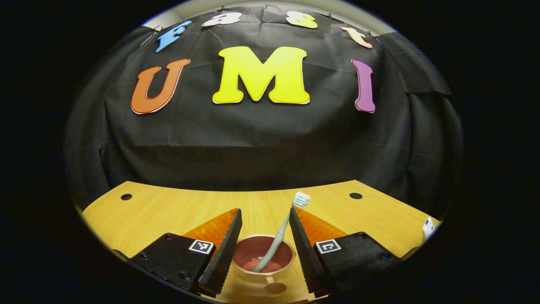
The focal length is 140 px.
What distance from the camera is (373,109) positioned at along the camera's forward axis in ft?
1.378

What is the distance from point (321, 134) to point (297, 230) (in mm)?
405

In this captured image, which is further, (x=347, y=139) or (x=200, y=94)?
(x=347, y=139)

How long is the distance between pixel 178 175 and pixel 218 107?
299mm

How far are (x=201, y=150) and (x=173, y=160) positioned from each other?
11.9 cm

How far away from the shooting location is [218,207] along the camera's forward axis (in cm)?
32.1

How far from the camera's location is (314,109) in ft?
1.375

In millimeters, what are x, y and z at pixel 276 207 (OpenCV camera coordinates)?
(23, 159, 346)

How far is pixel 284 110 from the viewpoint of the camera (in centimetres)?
41.0

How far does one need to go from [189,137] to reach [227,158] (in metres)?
0.152

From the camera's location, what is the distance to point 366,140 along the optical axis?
48.1 cm

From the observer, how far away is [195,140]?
15.17 inches

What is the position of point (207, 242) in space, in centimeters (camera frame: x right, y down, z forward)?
(-4.3, 6.9, 6.9)

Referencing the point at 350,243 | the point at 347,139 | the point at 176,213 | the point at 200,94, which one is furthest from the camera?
the point at 347,139

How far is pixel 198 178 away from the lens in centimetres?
41.0

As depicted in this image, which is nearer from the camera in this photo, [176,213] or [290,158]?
[176,213]

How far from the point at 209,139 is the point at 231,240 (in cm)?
36.6

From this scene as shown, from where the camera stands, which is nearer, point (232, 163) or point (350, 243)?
point (350, 243)

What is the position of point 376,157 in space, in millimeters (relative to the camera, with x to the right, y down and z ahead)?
(520, 7, 496)

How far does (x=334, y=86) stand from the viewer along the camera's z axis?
16.02 inches

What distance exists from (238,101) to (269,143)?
183mm

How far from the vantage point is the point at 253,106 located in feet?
1.309

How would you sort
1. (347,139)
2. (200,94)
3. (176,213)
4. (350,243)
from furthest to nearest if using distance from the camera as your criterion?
(347,139), (200,94), (176,213), (350,243)
